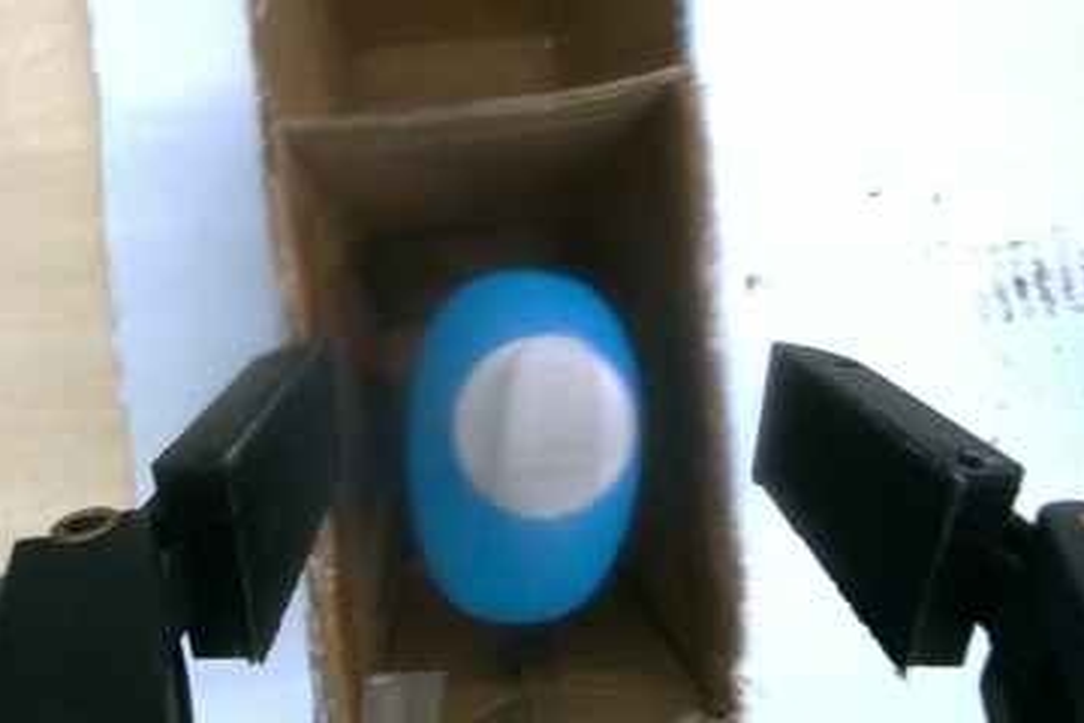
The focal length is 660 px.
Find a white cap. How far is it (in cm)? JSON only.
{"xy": [543, 411], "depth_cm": 11.9}
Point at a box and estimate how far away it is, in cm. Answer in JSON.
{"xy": [486, 146], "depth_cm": 16.9}
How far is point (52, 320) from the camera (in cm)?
32.4
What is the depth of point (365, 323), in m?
0.245
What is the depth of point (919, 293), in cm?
31.8
